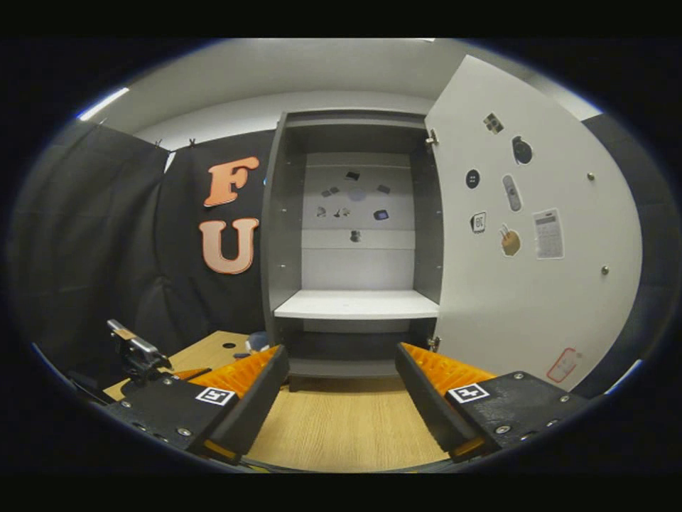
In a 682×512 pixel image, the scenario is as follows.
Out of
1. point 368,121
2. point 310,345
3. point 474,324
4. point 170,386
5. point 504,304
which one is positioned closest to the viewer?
point 170,386

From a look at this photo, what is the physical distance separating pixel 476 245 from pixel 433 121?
0.360 m

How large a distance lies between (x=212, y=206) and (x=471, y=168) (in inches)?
45.00

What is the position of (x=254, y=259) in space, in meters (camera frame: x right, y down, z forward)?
(-0.410, 0.010, 1.064)

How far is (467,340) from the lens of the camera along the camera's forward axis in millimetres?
334

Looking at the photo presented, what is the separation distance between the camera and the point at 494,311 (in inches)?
10.28

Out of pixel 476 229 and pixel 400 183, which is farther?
pixel 400 183

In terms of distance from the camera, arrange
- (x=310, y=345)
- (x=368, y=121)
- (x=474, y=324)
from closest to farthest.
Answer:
1. (x=474, y=324)
2. (x=368, y=121)
3. (x=310, y=345)

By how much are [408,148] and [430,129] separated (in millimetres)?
280

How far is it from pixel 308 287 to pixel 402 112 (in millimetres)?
752

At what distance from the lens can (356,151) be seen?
0.800 m

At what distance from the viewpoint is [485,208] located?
290 millimetres

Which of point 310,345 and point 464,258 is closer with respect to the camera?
point 464,258

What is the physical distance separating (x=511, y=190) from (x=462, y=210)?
0.489ft

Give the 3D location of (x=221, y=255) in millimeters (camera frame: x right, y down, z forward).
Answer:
(-595, -15, 1062)

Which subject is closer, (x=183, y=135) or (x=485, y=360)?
(x=485, y=360)

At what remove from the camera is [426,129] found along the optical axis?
510mm

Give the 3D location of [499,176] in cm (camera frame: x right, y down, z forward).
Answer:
(20.9, -12.6, 24.3)

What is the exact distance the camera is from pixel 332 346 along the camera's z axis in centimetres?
72.0

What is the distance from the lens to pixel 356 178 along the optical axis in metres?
0.834

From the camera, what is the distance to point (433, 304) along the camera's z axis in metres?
0.576

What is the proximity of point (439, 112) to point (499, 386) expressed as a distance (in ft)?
1.813

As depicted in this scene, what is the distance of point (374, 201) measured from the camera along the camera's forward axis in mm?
832
